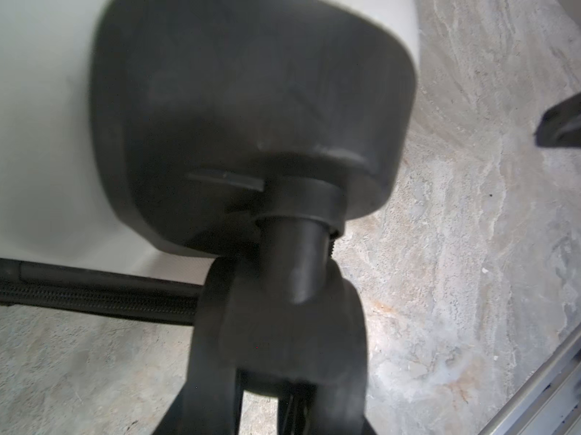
[request] Tell me the distance from the camera to the spot at pixel [11, 347]. Measure in meters. Return JSON.
[reply] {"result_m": 0.165}
[request] What's the distance between the spot at pixel [526, 128] and the spot at pixel [11, 347]? Measure in meters. Return JSON.
[reply] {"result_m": 0.608}
[request] The spot at pixel [528, 259] to the spot at pixel [248, 414], how far? Measure in meters. Return JSON.
[reply] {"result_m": 0.385}
[request] distance from camera to the spot at pixel [526, 128]? Measure in meters. Return JSON.
[reply] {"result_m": 0.371}
[request] What's the straight distance from the spot at pixel [476, 89] over to the spot at pixel [445, 148]? Measure in meters. Return JSON.
[reply] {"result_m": 0.104}
